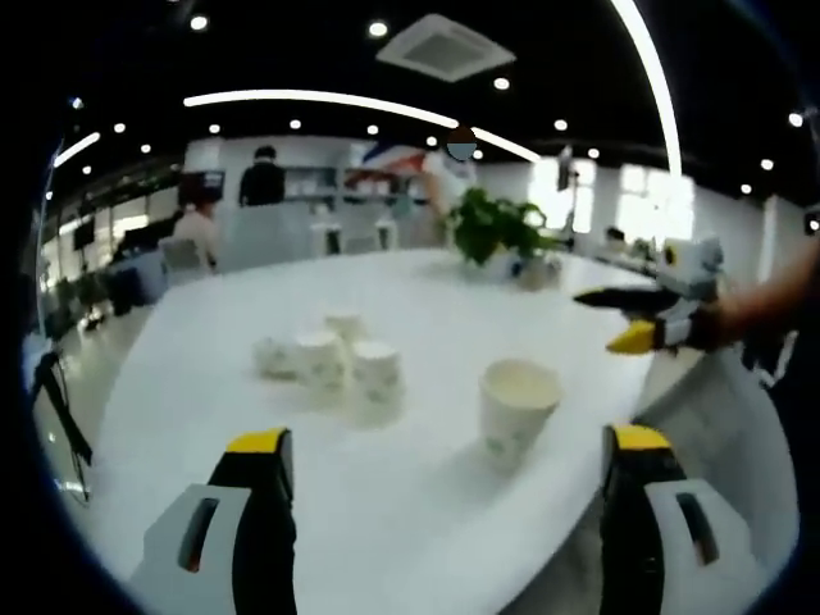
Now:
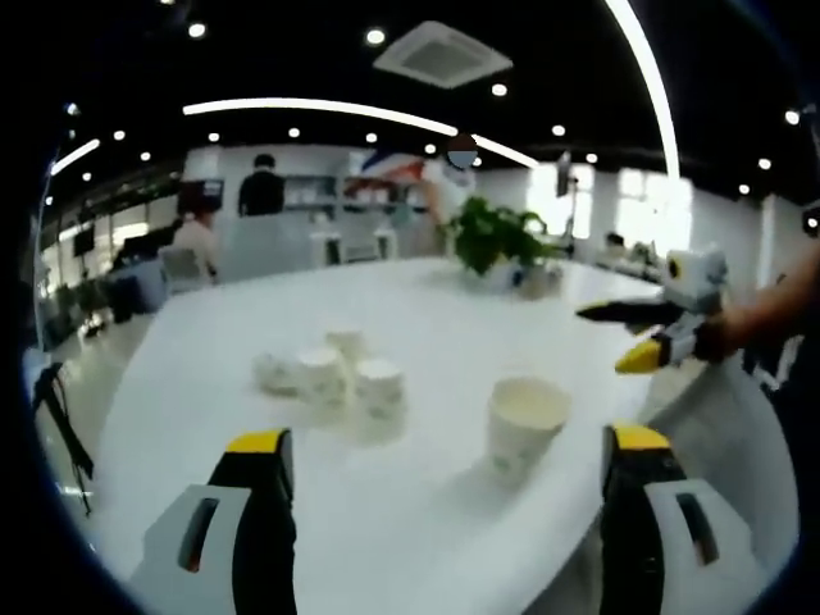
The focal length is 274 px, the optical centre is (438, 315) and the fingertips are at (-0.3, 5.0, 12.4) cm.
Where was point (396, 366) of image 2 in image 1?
[393, 347]
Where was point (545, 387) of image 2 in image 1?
[537, 368]
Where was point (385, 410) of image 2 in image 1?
[382, 393]
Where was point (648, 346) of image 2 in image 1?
[642, 326]
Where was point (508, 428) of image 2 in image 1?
[501, 410]
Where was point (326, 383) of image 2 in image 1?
[324, 365]
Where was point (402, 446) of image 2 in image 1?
[399, 429]
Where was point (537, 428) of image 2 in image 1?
[530, 408]
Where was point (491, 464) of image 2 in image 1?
[484, 446]
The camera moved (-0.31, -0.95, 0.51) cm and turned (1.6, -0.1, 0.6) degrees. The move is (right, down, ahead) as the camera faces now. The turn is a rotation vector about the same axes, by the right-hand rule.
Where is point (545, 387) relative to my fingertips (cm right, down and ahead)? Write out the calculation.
Match in image 1: (537, 368)
Lens distortion: too large to triangulate
Depth by eye ≈ 23.7 cm
Right of the camera ≈ 10.0 cm
Down from the camera ≈ 6.8 cm
Offset = (right, down, depth) - fingertips = (10.0, 6.8, 23.7) - (-0.3, 5.0, 12.4) = (10.3, 1.8, 11.3) cm
Between the fingers? no
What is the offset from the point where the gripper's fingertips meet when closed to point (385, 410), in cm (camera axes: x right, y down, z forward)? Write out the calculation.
Match in image 1: (382, 393)
Lens distortion: small
Without the rotation = (382, 393) rotated by (-1.6, 0.1, -0.6) degrees = (383, 402)
Shift in y = 402 - 410 = -8 px, too small to triangulate
Depth by eye ≈ 26.4 cm
Right of the camera ≈ -5.5 cm
Down from the camera ≈ 9.7 cm
Offset = (right, down, depth) - fingertips = (-5.5, 9.7, 26.4) - (-0.3, 5.0, 12.4) = (-5.2, 4.7, 14.0) cm
Between the fingers? no
